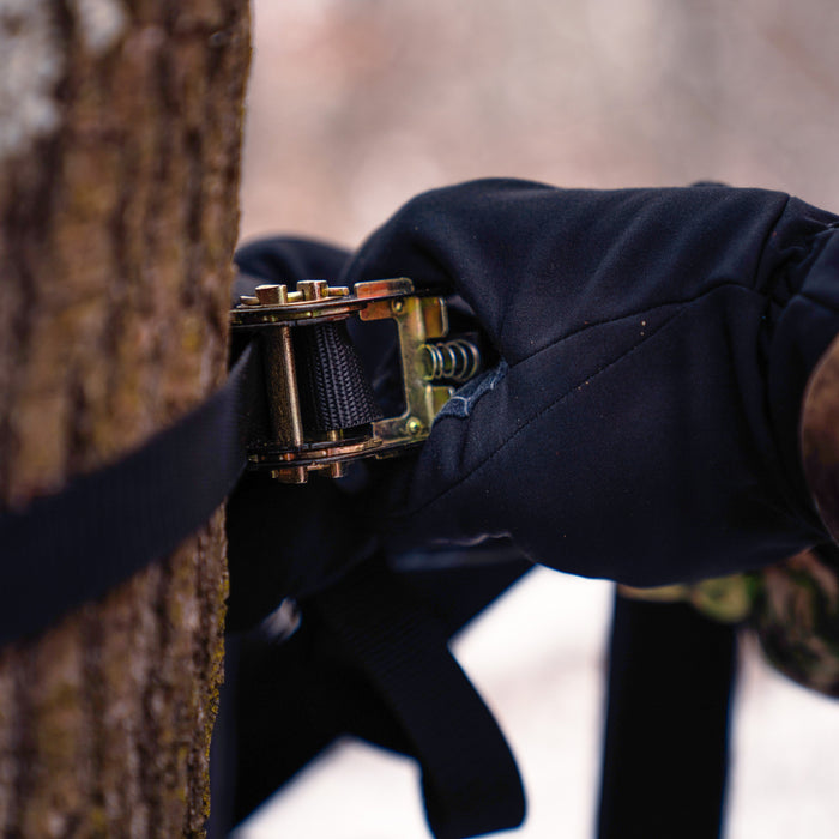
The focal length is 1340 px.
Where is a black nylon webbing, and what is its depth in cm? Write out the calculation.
Pixel: (332, 379)
Edges: (314, 326), (348, 427)
Apparent span = sqrt((348 - 314)**2 + (427 - 326)**2) = 107 px
Actual span ~ 2.5 cm
Distance = focal length * actual span / apparent span = 1340 * 2.5 / 107 = 31.3 cm
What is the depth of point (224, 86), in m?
0.26
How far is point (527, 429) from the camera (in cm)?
31.4
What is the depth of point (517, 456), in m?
0.32
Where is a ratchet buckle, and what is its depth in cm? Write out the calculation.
Pixel: (414, 358)
Edges: (248, 442), (469, 339)
Apparent span = sqrt((469 - 248)**2 + (442 - 339)**2) = 244 px
Actual span ~ 5.8 cm
Distance = focal length * actual span / apparent span = 1340 * 5.8 / 244 = 31.9 cm
